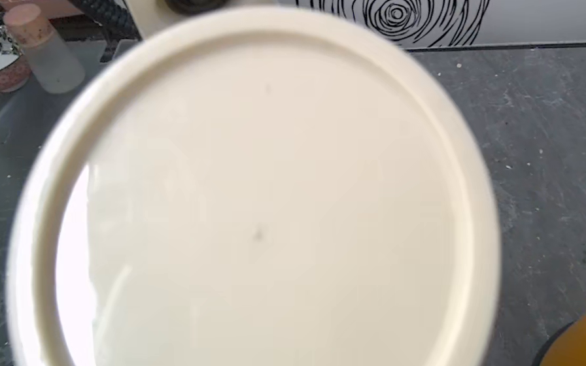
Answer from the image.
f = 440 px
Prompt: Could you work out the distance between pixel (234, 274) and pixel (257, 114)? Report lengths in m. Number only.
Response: 0.025

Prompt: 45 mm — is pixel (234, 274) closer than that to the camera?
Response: no

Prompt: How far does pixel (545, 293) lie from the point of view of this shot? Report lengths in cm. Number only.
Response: 44.2

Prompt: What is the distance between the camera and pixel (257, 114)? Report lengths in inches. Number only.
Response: 3.0

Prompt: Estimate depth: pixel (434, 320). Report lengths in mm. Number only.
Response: 66

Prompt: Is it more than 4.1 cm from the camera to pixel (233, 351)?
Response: yes

